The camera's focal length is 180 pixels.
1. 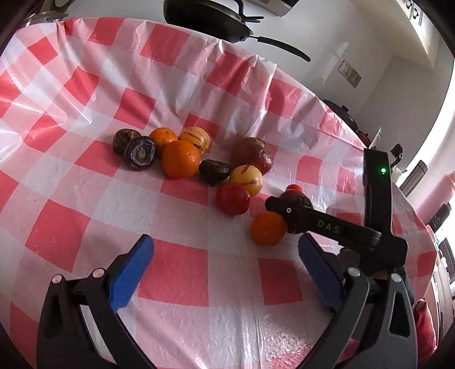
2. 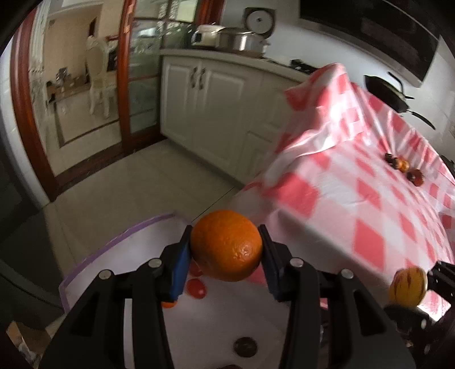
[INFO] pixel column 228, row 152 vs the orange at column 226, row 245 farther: pixel column 228, row 152
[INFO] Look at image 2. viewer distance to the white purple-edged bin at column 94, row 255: 0.178 metres
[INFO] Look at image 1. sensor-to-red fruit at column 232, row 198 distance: 0.190 metres
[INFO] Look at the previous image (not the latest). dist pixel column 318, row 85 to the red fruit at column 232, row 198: 0.905 metres
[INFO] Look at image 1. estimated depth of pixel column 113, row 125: 0.213 metres
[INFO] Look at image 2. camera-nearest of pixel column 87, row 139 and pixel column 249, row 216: pixel column 249, row 216
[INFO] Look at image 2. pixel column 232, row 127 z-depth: 0.899 metres
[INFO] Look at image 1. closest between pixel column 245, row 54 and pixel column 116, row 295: pixel column 116, row 295
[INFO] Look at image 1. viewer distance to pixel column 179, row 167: 0.189 metres
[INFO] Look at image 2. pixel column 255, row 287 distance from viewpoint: 0.223 metres
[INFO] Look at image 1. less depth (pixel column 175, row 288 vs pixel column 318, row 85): pixel column 175, row 288
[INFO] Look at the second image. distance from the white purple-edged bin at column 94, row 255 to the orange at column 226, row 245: 0.217 metres
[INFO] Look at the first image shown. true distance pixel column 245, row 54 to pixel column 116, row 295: 0.282 metres
